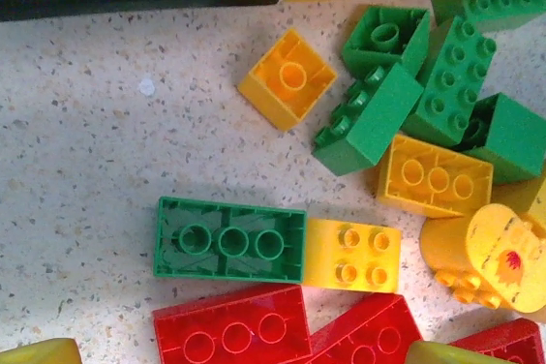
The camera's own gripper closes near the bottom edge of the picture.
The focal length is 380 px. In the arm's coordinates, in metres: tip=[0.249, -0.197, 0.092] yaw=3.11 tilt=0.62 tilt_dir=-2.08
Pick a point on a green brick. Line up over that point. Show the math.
Green brick: pixel (229, 239)
Where the gripper would land: (194, 317)
Gap right in the picture ~ 0.016 m
Gap up in the picture ~ 0.032 m
Picture right, in the arm's axes = (cos(yaw), sin(yaw)) = (cos(3.11), sin(3.11)) = (-1.000, 0.032)
Picture up, in the arm's axes = (-sin(yaw), cos(yaw)) = (-0.032, -1.000)
Move = gap right * picture right + gap up * picture up = 0.016 * (-1.000, 0.032) + 0.032 * (-0.032, -1.000) = (-0.017, -0.031) m
New position = tip + move = (0.249, -0.197) + (-0.017, -0.031) = (0.232, -0.228) m
Distance to move = sqrt((-0.017)**2 + (-0.031)**2) = 0.035 m
Lined up already (within 0.02 m)? 0.035 >= 0.02, so no
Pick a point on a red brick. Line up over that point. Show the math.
Red brick: pixel (231, 339)
Where the gripper would land: (194, 317)
Gap right in the picture ~ 0.016 m
Gap up in the picture ~ -0.010 m
Picture right, in the arm's axes = (cos(yaw), sin(yaw)) = (cos(3.11), sin(3.11)) = (-1.000, 0.032)
Picture up, in the arm's axes = (-sin(yaw), cos(yaw)) = (-0.032, -1.000)
Move = gap right * picture right + gap up * picture up = 0.016 * (-1.000, 0.032) + (-0.010) * (-0.032, -1.000) = (-0.016, 0.011) m
New position = tip + move = (0.249, -0.197) + (-0.016, 0.011) = (0.233, -0.186) m
Distance to move = sqrt((-0.016)**2 + 0.011**2) = 0.019 m
Lined up already (within 0.02 m)? 0.019 < 0.02, so yes
